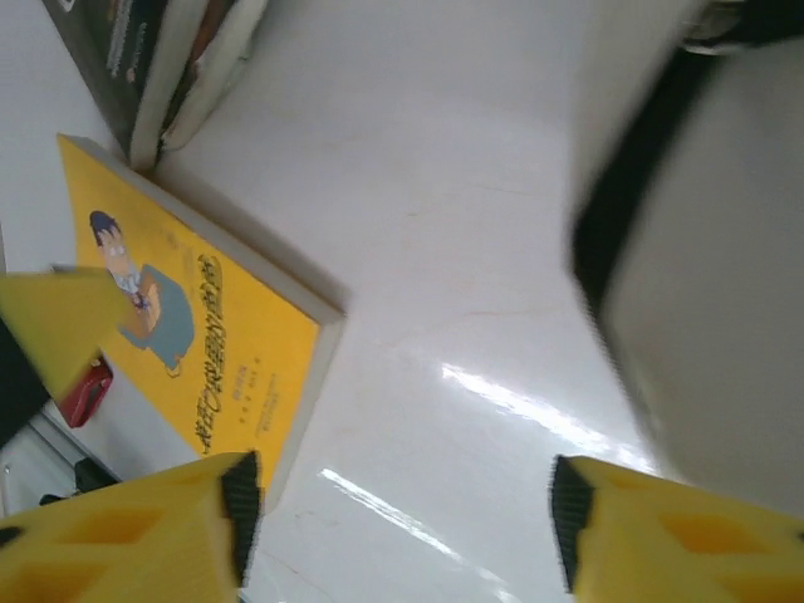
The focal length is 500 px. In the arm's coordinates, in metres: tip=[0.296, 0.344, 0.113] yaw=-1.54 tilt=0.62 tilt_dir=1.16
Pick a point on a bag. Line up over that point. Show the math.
Bag: at (735, 277)
Where the gripper would land: (558, 347)
Gap right in the image ≈ 0.049 m
Gap up in the image ≈ 0.031 m
Image right, in the arm's axes = (cos(yaw), sin(yaw)) = (cos(-1.54), sin(-1.54)) = (0.031, -1.000)
Image up, in the arm's axes = (-sin(yaw), cos(yaw)) = (1.000, 0.031)
Move = gap right * image right + gap up * image up = 0.049 * (0.031, -1.000) + 0.031 * (1.000, 0.031) = (0.033, -0.048) m
New position = tip + move = (0.296, 0.344) + (0.033, -0.048) = (0.329, 0.296) m
Distance to move = sqrt(0.033^2 + (-0.048)^2) = 0.058 m
Lined up to begin with (within 0.02 m)? 0.058 >= 0.02, so no
